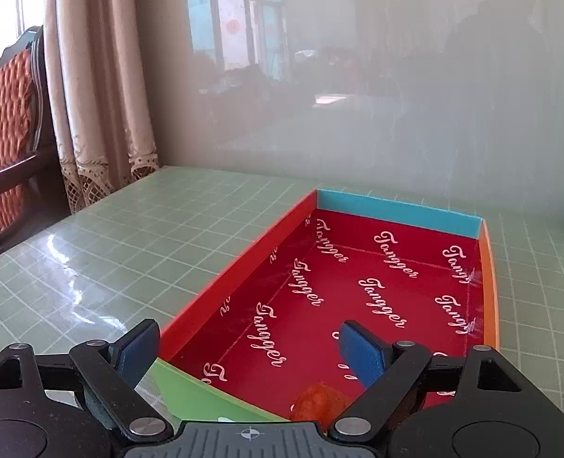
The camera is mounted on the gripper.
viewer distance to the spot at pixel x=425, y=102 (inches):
17.0
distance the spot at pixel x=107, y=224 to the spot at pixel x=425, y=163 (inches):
17.5
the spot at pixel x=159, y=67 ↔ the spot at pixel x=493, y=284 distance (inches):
25.8
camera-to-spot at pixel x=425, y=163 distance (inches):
18.4
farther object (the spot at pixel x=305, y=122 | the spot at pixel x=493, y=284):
spot at pixel x=305, y=122
